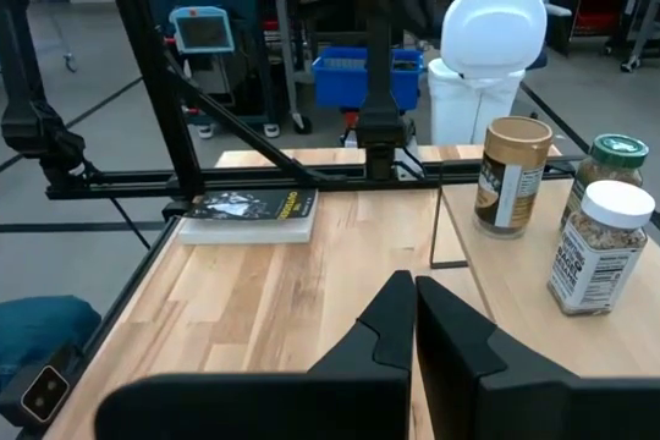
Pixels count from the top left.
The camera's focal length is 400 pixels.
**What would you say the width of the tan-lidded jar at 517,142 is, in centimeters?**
around 5 cm

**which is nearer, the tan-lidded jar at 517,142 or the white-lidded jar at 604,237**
the white-lidded jar

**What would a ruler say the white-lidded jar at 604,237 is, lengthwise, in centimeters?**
around 11 cm

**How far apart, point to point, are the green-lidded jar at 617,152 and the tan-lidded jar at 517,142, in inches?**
around 3 in

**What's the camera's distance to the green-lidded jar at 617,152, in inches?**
around 13 in

